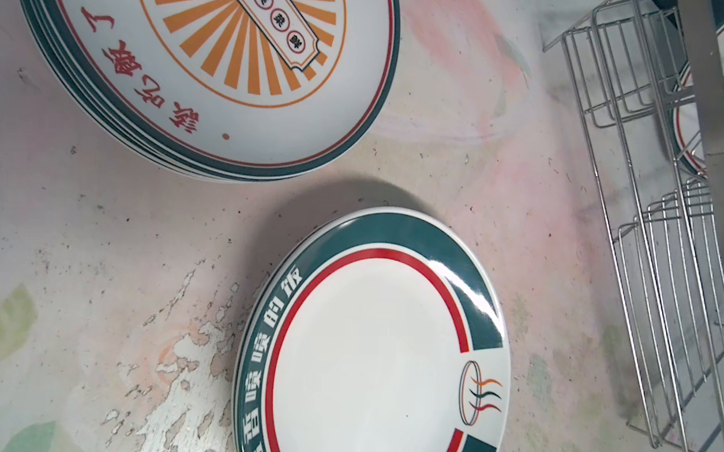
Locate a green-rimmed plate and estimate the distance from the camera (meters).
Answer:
[368,383], 0.258 meters

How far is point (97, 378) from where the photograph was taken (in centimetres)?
16.3

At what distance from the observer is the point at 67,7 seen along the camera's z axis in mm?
140

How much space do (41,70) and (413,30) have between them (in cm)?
24.3

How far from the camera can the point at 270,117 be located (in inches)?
7.73

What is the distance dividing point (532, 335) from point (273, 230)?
0.837 ft

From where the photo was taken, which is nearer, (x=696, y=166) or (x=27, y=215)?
(x=27, y=215)

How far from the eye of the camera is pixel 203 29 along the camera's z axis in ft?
0.589

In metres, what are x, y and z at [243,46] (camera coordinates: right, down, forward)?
(-0.061, -0.083, 0.191)

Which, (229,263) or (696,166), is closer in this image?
(229,263)

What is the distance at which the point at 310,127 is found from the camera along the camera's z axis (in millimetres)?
205

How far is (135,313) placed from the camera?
176 mm

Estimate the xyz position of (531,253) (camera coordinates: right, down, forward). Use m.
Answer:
(0.141, 0.025, 0.372)

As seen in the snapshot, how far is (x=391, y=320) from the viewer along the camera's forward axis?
0.269 m

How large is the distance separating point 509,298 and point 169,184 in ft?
0.929

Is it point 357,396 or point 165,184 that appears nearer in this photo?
point 165,184

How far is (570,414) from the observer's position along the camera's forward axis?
39.1 centimetres

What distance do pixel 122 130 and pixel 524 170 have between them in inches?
12.75
